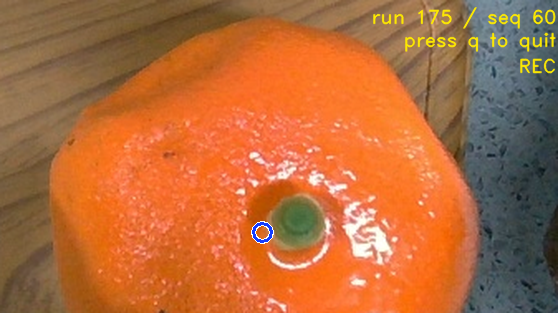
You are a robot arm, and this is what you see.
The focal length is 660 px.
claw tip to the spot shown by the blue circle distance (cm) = 0.9
